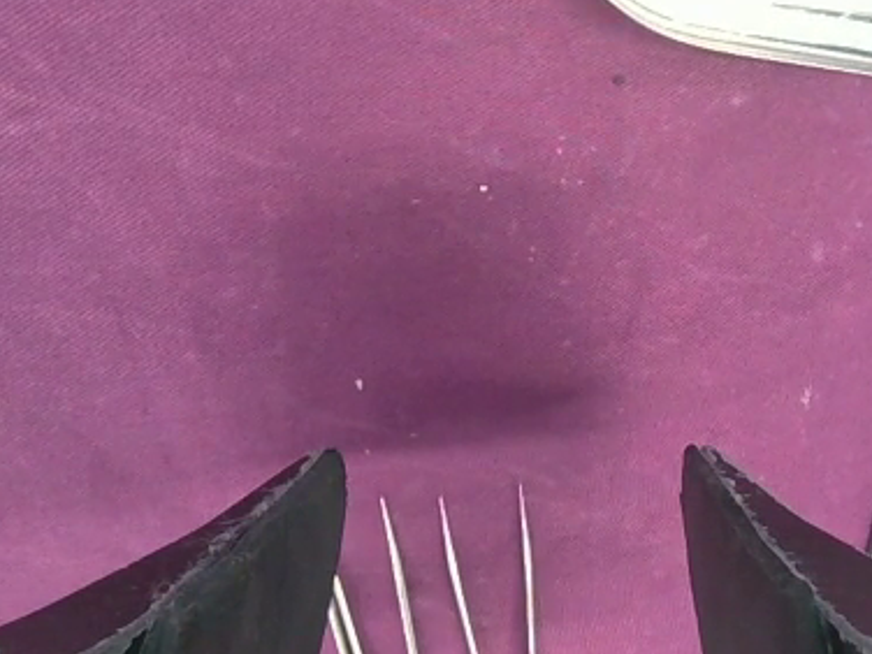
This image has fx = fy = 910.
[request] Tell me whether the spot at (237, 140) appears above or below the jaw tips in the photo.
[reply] above
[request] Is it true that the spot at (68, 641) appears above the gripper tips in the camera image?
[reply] no
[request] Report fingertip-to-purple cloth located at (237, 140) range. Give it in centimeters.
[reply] 6.9
